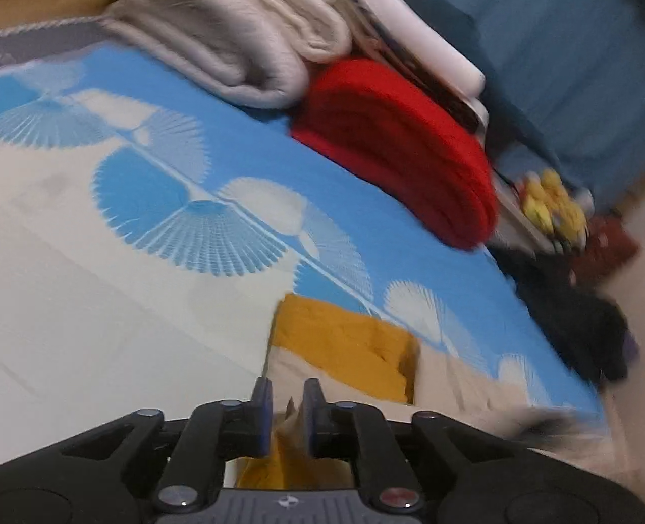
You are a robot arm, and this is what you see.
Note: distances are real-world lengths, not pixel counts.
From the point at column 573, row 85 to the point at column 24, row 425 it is 2.45 m.
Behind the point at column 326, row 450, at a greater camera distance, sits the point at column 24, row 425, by 0.08 m.
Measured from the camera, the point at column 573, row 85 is 1.61 m away.
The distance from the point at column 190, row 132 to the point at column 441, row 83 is 0.61 m.
